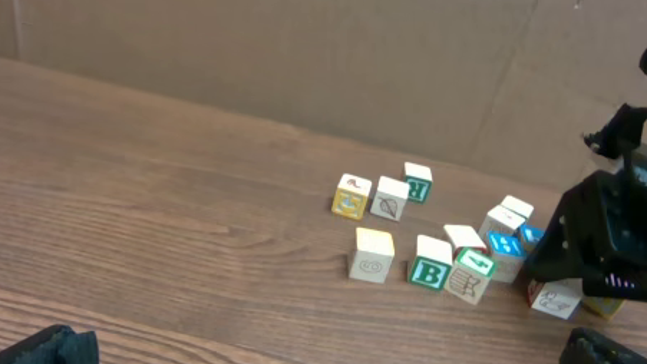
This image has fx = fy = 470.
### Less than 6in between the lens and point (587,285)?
Nope.

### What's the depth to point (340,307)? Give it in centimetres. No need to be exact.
35cm.

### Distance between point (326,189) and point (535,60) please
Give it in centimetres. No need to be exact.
30cm.

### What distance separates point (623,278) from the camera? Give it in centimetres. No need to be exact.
33cm.

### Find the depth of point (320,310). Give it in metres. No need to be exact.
0.34m.

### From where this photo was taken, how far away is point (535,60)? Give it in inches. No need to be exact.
22in.

